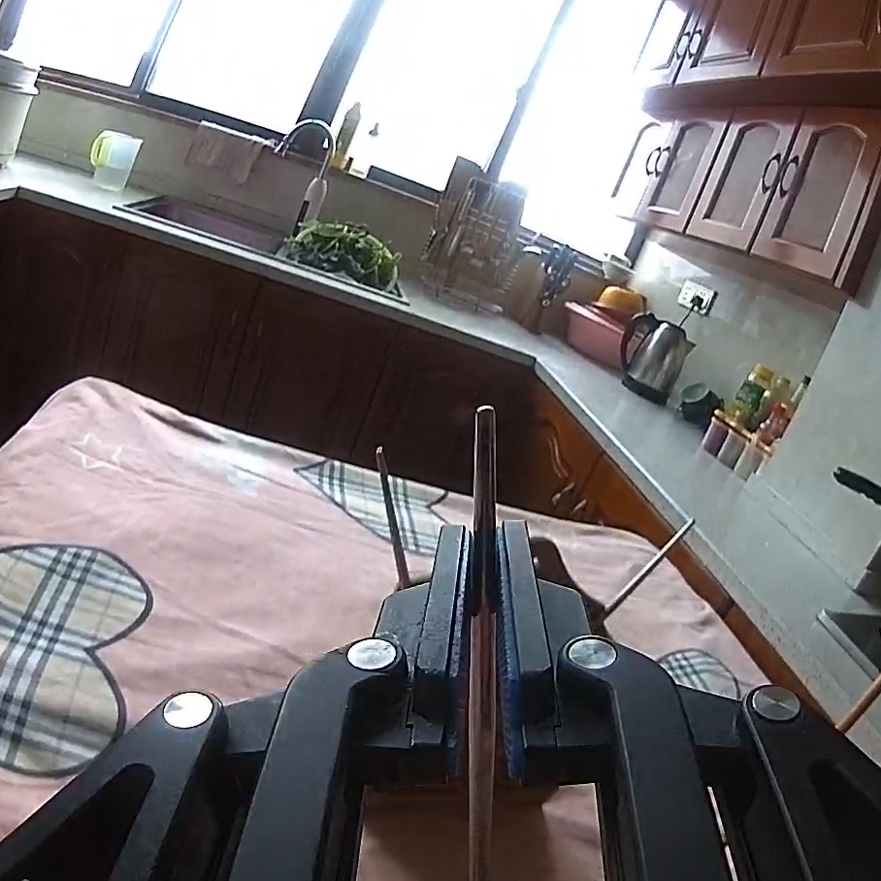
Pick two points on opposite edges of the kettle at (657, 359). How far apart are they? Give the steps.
True size ≈ 19.6 cm
Edges: (621, 341), (680, 370)
Size in pixels = √((680 - 621)² + (370 - 341)²) = 66 px
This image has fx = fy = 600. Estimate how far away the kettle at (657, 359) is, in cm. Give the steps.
Depth = focal length · true size / size in pixels = 600 · 19.6 / 66 = 178.2 cm
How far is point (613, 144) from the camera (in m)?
2.105
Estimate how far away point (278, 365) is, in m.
1.420
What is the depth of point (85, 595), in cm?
34.3
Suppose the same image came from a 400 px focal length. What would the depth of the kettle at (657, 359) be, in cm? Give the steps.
Depth = focal length · true size / size in pixels = 400 · 19.6 / 66 = 118.8 cm
